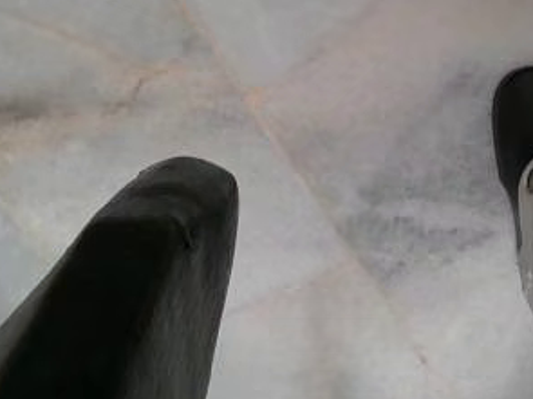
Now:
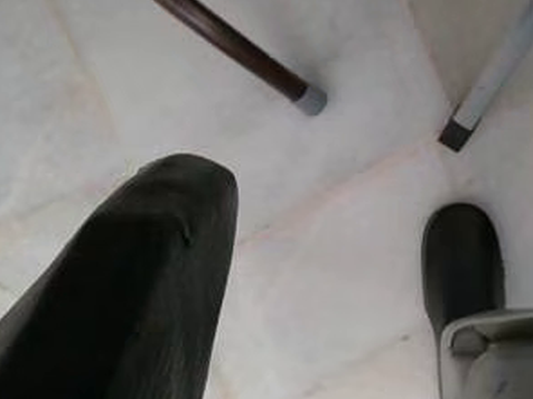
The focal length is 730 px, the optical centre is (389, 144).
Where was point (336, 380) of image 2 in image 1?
[338, 39]
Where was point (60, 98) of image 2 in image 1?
out of view
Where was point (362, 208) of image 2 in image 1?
out of view
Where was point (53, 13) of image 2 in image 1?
out of view
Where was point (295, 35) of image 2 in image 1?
out of view
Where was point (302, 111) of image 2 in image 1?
out of view
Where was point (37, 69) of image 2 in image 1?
out of view
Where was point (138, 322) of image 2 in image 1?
on the gripper
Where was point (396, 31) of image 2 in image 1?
out of view
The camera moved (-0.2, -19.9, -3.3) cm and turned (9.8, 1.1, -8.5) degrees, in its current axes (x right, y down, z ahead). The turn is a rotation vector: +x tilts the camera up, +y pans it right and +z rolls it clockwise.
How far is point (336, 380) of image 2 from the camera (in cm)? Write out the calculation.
Match in image 1: (338, 39)
Lens distortion: small
With the camera's turn undone = (338, 39) rotated by (-9.8, -1.1, 8.5) degrees = (331, 157)
Shift in y = 157 - 380 = -223 px
Pixels from centre = 157 - 144 = 13 px
Depth = (focal length * move down - pixels from centre * move ahead) / shift = (730 * (-19.9) - 13 * (-3.3)) / (-223) = (-14527 - (-42.9)) / (-223) = -14484.1 / (-223) = 65.0 cm
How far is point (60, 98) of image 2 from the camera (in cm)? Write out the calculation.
Match in image 1: out of view, so can't triangulate
Depth ~ 66.2 cm
